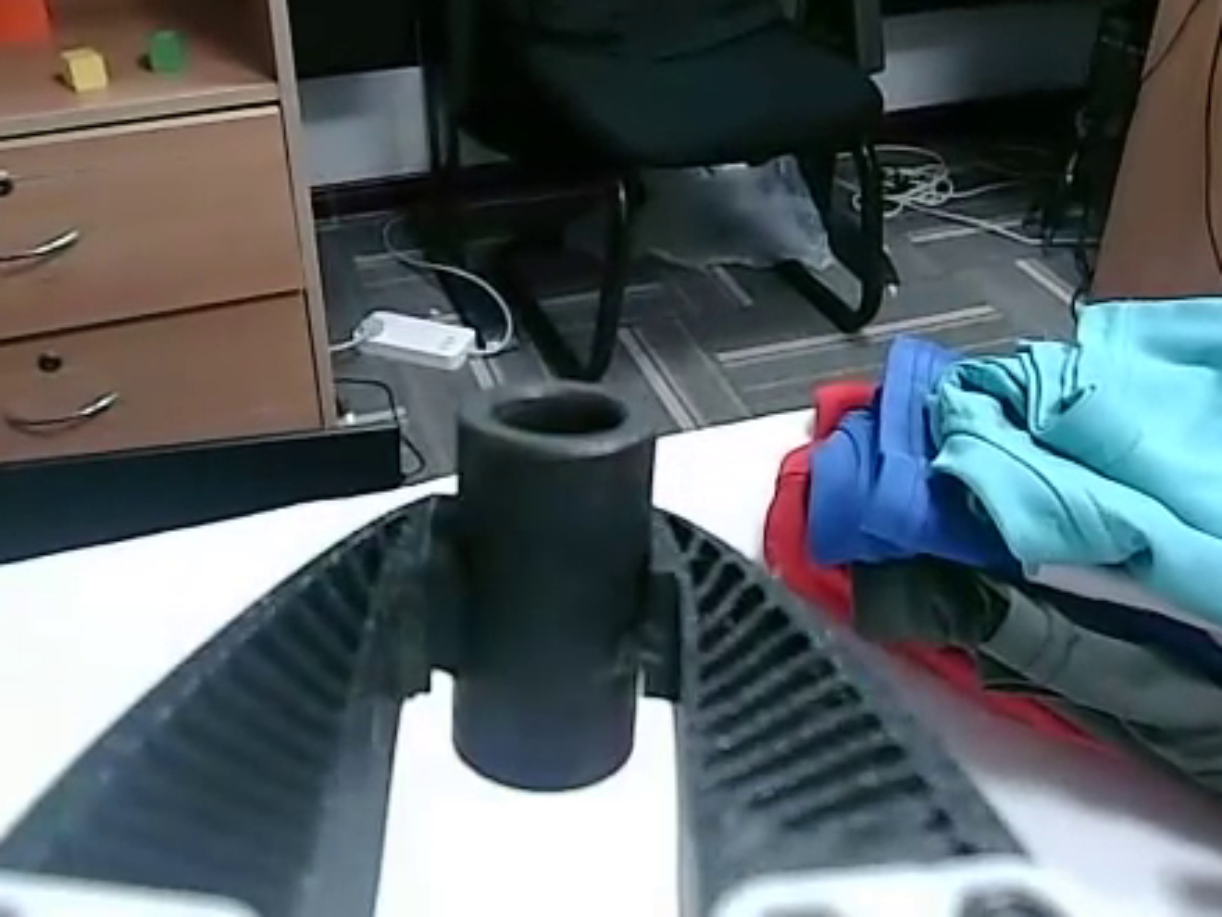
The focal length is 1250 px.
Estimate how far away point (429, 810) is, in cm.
36.6
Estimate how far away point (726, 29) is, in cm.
191.5
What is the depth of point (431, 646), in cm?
12.2
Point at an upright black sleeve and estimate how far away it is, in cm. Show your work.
Location: (554, 590)
Opposite edges: (461, 582), (652, 589)
Size in pixels = √((652 − 461)² + (589 − 582)²) = 191 px
True size ≈ 1.9 cm
Distance = focal length × true size ÷ size in pixels = 1250 × 1.9 ÷ 191 = 12.4 cm
